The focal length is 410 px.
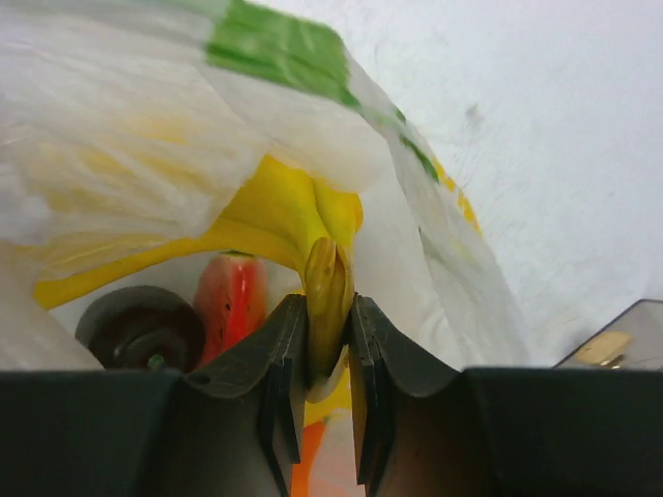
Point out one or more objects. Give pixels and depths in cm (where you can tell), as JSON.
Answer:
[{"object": "yellow banana", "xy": [280, 212]}, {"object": "dark ball", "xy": [140, 328], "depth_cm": 22.3}]

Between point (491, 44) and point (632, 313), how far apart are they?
249mm

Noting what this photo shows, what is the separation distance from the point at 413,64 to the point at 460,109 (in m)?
0.050

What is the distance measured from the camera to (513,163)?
0.324 meters

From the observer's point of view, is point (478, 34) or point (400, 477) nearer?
point (400, 477)

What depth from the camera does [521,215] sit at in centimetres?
32.6

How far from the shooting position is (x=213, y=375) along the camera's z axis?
75mm

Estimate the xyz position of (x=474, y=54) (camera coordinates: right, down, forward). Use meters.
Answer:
(0.115, -0.152, 0.319)

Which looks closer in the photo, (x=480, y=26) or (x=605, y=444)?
(x=605, y=444)

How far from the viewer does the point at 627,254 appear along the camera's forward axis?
0.344m

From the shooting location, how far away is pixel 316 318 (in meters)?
0.129

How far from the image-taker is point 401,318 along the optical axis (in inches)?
12.07

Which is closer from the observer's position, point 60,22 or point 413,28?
point 60,22

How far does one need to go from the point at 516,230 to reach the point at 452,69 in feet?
0.446

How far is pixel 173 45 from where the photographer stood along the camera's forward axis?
0.898 ft

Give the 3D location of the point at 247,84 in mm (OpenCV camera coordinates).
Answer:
(-55, -110, 273)

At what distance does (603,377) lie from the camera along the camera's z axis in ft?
0.109

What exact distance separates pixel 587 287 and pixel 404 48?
9.64 inches
